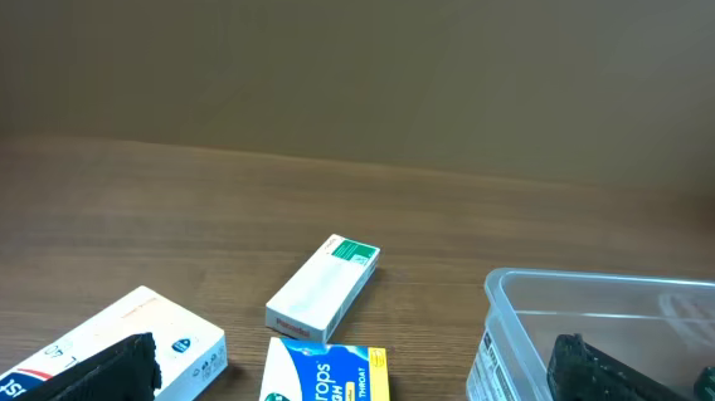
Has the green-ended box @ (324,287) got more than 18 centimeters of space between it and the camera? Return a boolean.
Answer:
True
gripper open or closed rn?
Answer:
Open, fingers wide apart
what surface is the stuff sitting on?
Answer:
A brown wood-grain surface, with a plain wall-like backdrop behind it.
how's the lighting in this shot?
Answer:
It's fairly dim, especially toward the back, but the objects are still easy to make out.
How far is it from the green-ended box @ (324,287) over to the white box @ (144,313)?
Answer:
13 centimeters
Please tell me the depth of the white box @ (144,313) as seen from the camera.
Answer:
26 centimeters
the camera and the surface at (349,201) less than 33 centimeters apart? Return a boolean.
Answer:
False
